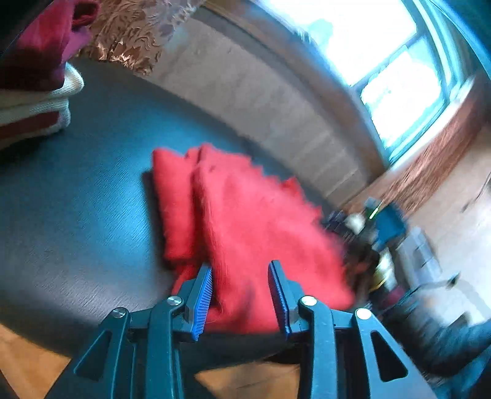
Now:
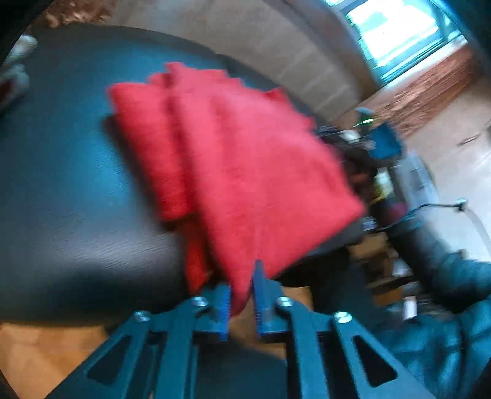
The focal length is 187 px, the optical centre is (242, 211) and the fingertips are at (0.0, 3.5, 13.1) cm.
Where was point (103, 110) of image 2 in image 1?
[140, 166]
